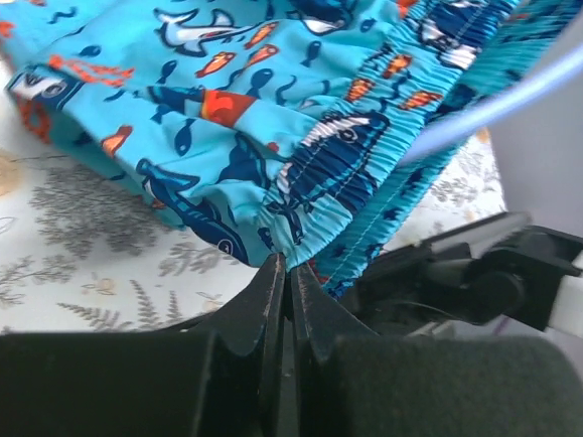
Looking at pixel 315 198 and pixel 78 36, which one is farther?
pixel 78 36

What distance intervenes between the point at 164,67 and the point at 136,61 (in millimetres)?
21

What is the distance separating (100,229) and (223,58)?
13.3 centimetres

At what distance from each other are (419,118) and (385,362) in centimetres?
12.7

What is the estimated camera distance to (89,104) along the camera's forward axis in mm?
193

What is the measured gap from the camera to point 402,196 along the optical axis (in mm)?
165

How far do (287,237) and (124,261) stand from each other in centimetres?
16.5

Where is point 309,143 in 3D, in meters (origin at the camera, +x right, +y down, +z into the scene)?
(0.007, -0.028, 0.147)

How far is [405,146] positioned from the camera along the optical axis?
0.14 meters

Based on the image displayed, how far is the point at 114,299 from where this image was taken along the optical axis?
9.89 inches

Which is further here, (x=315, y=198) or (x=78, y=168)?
(x=78, y=168)

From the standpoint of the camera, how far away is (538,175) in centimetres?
58.8

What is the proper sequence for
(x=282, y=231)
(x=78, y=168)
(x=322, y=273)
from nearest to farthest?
(x=282, y=231), (x=322, y=273), (x=78, y=168)

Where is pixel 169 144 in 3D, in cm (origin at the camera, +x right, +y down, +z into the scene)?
(-5.4, -3.3, 17.4)

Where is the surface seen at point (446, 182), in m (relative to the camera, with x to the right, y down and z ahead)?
(0.195, -0.045, 0.495)

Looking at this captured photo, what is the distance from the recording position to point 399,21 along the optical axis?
0.16m

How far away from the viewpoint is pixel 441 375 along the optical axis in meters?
0.03

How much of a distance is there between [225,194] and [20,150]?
16.5cm

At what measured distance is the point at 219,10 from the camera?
247mm

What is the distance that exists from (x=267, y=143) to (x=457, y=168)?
16.91 inches

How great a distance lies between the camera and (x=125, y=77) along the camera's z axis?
21.6cm

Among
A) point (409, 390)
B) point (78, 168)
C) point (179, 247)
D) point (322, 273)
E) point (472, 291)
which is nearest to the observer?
point (409, 390)

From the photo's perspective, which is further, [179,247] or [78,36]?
[179,247]
